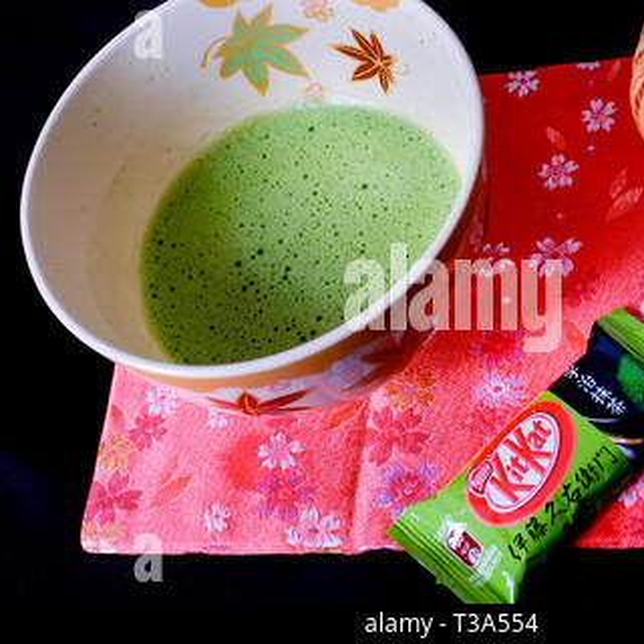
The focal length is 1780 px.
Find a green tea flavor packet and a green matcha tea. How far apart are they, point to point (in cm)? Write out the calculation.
Green tea flavor packet: pixel (554, 463), depth ≈ 43.1 cm
Green matcha tea: pixel (286, 230), depth ≈ 46.7 cm
Difference in the image plane ≈ 9.0 cm
Depth difference = 46.7 - 43.1 = 3.6 cm
Total distance = √(difference in the image plane² + depth difference²) = √(9.0² + 3.6²) = 9.7 cm
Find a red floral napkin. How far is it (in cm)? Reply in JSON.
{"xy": [445, 385], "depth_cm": 45.5}
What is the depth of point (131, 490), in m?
0.458
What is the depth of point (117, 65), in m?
0.463
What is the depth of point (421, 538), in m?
0.434
